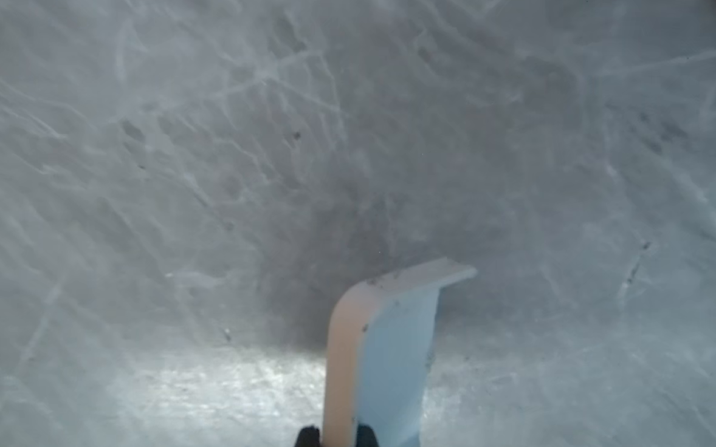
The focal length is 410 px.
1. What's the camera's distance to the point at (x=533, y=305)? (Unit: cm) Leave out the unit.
12.5
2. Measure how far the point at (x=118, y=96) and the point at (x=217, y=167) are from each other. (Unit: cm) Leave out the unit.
3.3
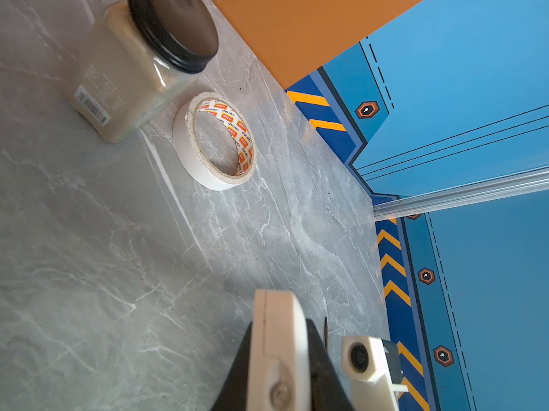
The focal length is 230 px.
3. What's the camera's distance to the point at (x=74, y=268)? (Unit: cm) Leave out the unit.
14.7
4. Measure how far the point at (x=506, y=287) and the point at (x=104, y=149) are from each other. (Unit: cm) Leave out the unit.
87.2
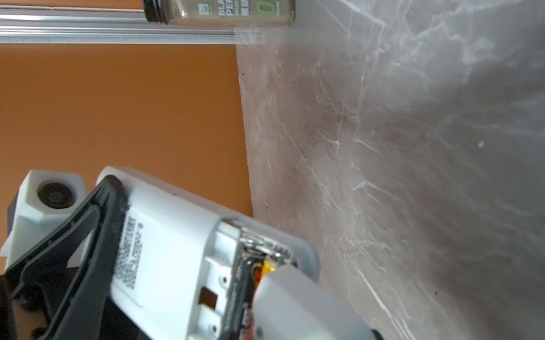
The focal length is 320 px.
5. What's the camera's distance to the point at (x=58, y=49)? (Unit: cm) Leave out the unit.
61.6
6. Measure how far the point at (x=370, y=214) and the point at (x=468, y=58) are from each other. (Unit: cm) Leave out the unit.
8.3
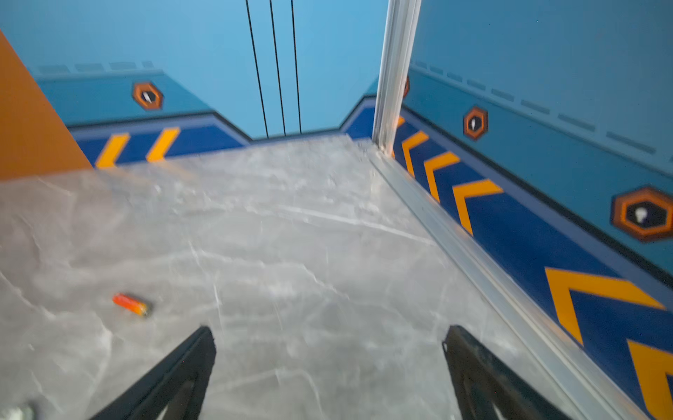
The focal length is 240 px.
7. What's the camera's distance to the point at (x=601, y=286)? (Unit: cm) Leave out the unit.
24.2
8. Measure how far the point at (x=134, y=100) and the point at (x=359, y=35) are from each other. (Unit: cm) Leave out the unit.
41.7
